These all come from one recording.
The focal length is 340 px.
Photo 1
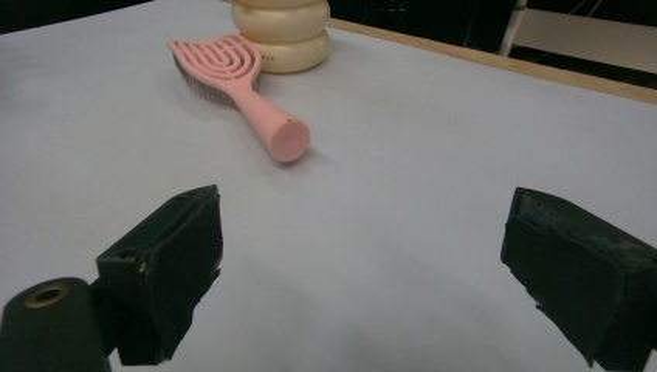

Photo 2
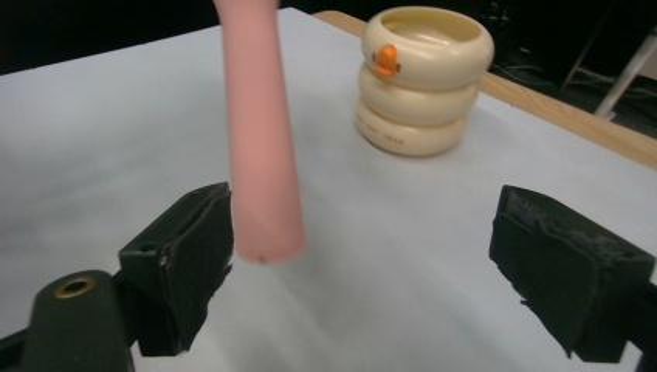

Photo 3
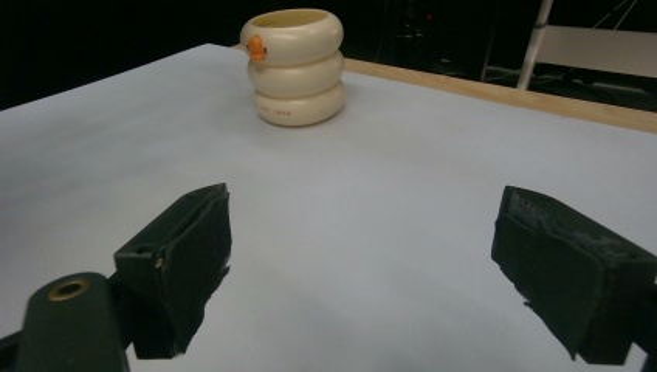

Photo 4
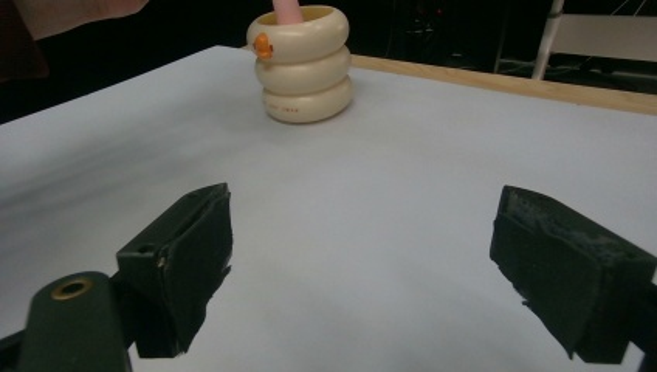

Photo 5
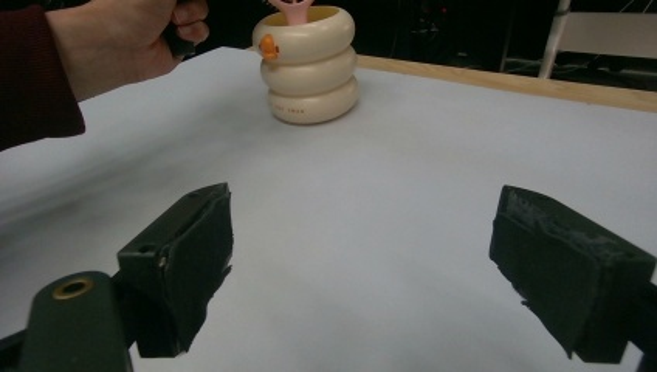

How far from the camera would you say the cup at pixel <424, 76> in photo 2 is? 0.238 metres
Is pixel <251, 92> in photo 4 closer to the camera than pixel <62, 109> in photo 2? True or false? false
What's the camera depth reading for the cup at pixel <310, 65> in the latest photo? 0.317 metres
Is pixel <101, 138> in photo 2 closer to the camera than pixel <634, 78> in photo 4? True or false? true
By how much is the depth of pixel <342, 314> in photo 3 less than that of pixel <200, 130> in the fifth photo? 0.194 metres
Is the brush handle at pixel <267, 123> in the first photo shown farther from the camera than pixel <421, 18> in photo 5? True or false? false
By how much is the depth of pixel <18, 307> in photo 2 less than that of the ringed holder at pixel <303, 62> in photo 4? 0.122 metres
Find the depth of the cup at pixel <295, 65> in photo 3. 0.316 metres
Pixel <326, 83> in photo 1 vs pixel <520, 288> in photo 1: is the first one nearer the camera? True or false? false
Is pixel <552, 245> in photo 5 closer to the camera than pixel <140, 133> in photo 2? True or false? true
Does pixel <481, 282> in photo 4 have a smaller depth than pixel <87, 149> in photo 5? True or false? true
